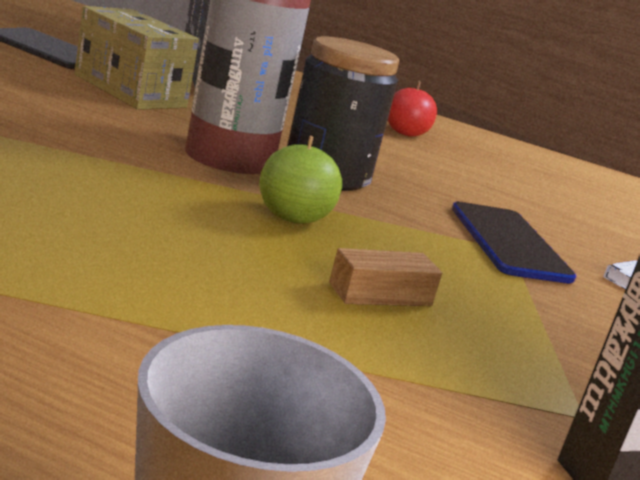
Say the depth of the block @ column 384, row 277. Answer: The depth is 60.1 centimeters.
Guess how far the jar @ column 345, row 105 is from the lens. Answer: 78.1 centimeters.
Give me the depth of the box @ column 135, row 58. Answer: Estimated at 90.2 centimeters.
What's the range from the camera to the phone @ column 41, row 45? Answer: I'd estimate 103.8 centimeters.
What is the distance between the camera and the surface at column 152, row 31? Answer: Estimated at 91.0 centimeters.
depth from camera for the surface at column 237, row 390 Answer: About 31.9 centimeters.
Does the gap between the lens and the surface at column 494, row 404 exceed 36 centimeters? Answer: Yes
Which is closer to where the photo was taken from, the surface at column 58, row 58 or the surface at column 305, row 345? Answer: The surface at column 305, row 345 is nearer.
